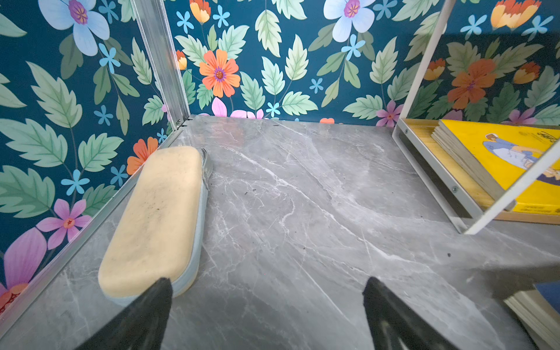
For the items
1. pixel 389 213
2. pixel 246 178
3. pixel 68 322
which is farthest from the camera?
pixel 246 178

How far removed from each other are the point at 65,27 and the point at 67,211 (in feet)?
0.730

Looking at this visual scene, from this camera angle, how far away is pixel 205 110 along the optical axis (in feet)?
1.554

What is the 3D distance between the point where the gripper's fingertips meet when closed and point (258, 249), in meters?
0.114

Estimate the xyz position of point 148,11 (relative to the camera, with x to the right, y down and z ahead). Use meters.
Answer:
(-0.214, -0.278, 0.350)

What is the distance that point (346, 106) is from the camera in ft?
1.392

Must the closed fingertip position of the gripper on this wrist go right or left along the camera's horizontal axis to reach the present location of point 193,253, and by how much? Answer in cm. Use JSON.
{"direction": "left", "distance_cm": 6.4}

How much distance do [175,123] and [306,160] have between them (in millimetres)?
336

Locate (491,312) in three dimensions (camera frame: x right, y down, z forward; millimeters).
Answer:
(189, 107, 165)

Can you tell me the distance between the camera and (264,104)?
0.445 metres

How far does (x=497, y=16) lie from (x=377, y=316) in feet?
1.636

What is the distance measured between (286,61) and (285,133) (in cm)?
13.6

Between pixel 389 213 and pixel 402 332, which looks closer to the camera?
pixel 402 332

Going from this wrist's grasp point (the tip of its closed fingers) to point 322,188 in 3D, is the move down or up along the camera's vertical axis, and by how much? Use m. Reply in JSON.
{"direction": "up", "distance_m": 0.036}

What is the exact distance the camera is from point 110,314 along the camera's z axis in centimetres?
16.3

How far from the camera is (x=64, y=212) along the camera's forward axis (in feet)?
0.858

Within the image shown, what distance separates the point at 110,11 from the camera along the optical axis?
30.2 centimetres

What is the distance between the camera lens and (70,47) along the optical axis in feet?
0.832

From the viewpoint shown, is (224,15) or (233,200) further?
(224,15)

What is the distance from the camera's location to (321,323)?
15.9cm

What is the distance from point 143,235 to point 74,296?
0.085m

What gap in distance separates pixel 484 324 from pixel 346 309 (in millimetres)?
110

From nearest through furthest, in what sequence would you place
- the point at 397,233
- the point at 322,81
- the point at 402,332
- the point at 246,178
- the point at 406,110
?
the point at 402,332, the point at 397,233, the point at 246,178, the point at 406,110, the point at 322,81

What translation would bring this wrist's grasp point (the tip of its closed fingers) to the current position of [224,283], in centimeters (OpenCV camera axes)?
(-4.0, 4.1, 8.7)

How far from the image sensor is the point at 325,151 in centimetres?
33.6

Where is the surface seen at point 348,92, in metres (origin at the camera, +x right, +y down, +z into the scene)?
(0.167, -0.165, 0.408)

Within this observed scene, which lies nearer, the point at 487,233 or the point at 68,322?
the point at 68,322
